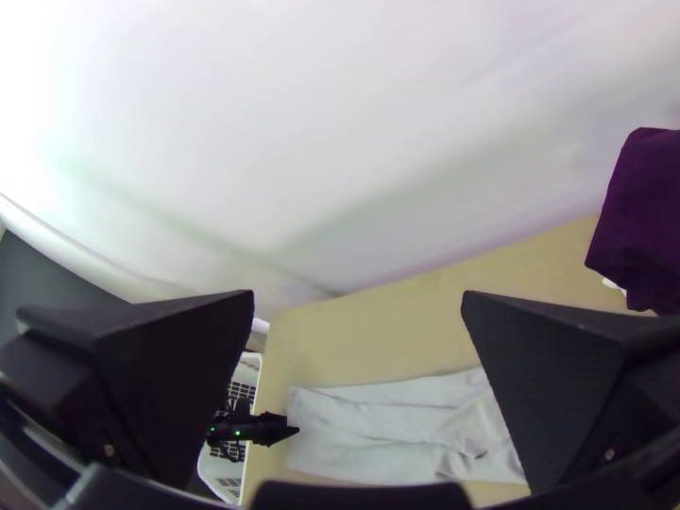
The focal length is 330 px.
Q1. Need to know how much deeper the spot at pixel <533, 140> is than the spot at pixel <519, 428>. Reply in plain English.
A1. Estimated 32.7 cm.

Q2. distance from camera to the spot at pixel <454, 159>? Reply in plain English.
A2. I'd say 46.4 cm.

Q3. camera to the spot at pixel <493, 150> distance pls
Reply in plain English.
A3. Approximately 43.2 cm.

